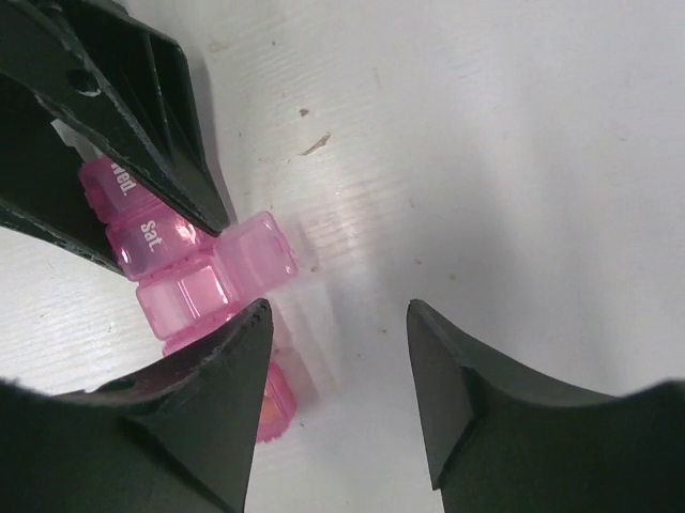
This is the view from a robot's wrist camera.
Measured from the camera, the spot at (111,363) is 20.7 cm away.
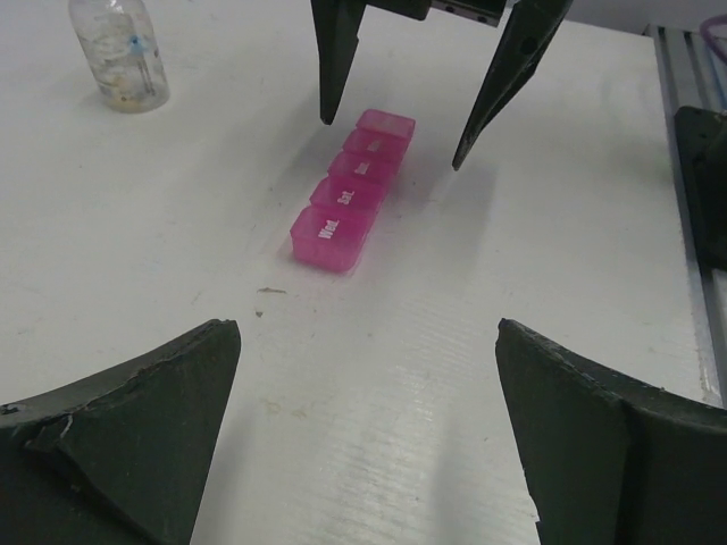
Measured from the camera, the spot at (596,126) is 37.7 cm away.
